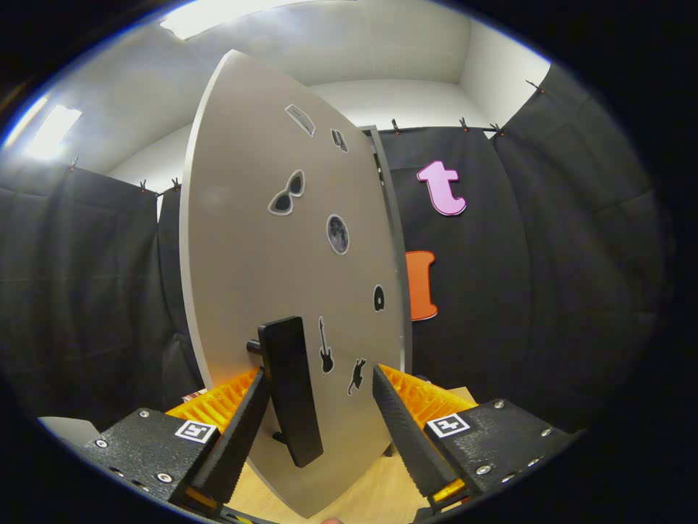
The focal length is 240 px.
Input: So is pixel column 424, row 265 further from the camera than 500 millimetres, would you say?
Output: yep
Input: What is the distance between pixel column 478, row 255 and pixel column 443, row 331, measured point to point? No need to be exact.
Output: 381 millimetres
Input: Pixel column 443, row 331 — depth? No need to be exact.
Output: 891 millimetres
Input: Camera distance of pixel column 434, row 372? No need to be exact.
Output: 879 millimetres
